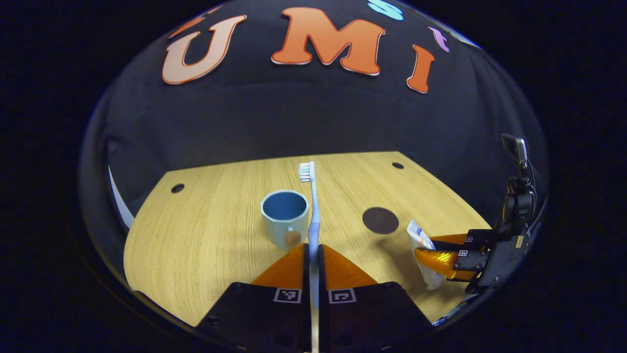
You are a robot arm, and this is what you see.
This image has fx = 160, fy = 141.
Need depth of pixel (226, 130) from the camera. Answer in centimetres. 44 centimetres
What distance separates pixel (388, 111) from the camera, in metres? 0.54 metres
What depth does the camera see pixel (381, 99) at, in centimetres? 50 centimetres
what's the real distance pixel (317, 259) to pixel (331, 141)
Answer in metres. 0.52 metres
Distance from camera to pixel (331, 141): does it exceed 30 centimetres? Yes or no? yes
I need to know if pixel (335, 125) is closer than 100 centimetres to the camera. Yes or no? yes
